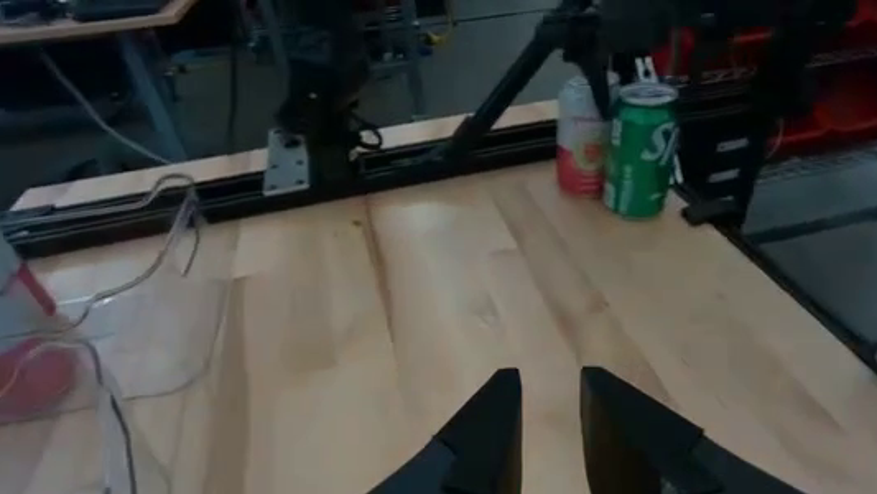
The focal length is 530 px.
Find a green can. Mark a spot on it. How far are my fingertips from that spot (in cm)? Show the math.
Where the fingertips would meet: at (543, 394), depth ≈ 11.0 cm
Green can: at (639, 149), depth ≈ 50.4 cm
Forward = object depth - fingertip depth = 50.4 - 11.0 = 39.4 cm
Right of the fingertips ≈ 12.7 cm
Down from the fingertips ≈ -16.4 cm
Straight-line distance = sqrt(forward^2 + right^2 + down^2) = sqrt(39.4^2 + 12.7^2 + (-16.4)^2) = 44.5 cm
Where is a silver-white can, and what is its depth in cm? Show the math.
Position in the image: (581, 140)
Opposite edges: (582, 76), (582, 196)
Size in the image = 196 - 76 = 120 px
Actual size ≈ 12.4 cm
Depth = focal length * actual size / size in the image = 530 * 12.4 / 120 = 54.8 cm
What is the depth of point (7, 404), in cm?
39.4
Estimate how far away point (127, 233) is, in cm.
58.4
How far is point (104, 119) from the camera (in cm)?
259.3
